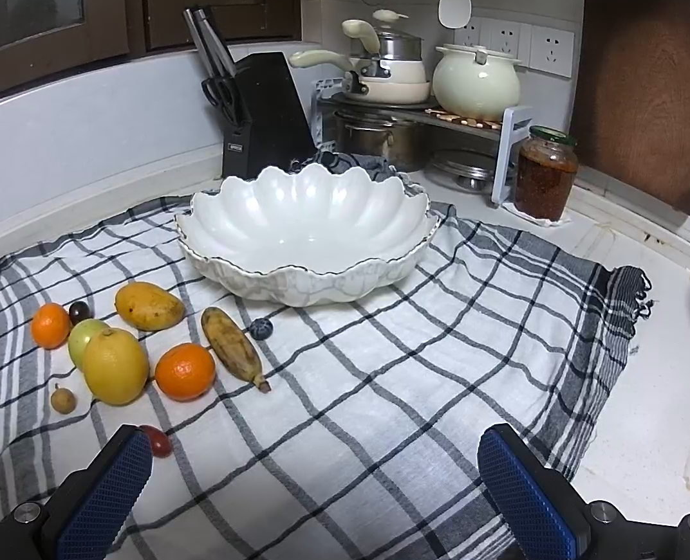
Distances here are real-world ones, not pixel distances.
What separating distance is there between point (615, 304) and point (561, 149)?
0.269 meters

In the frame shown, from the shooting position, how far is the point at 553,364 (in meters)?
0.329

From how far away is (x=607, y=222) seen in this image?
628 mm

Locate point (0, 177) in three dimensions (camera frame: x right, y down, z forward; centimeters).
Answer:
(-52.8, -17.6, 42.9)

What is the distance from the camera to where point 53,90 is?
440 mm

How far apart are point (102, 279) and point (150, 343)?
0.522ft

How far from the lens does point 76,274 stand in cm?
43.3

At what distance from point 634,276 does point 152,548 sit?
0.607m

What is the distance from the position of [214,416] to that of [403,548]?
0.166 meters

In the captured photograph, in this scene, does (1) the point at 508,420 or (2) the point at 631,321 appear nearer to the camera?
(1) the point at 508,420

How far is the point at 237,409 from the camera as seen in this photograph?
28.2 centimetres

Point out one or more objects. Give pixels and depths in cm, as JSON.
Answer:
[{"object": "white scalloped bowl", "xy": [302, 247], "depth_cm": 48.0}]

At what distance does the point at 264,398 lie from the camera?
0.963 feet

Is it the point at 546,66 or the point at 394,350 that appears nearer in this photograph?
the point at 394,350

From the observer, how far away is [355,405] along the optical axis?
0.290 meters

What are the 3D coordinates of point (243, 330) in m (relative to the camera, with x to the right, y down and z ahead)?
(-0.094, 0.046, 0.358)

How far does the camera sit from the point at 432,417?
28.6cm

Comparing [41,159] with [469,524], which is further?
[41,159]
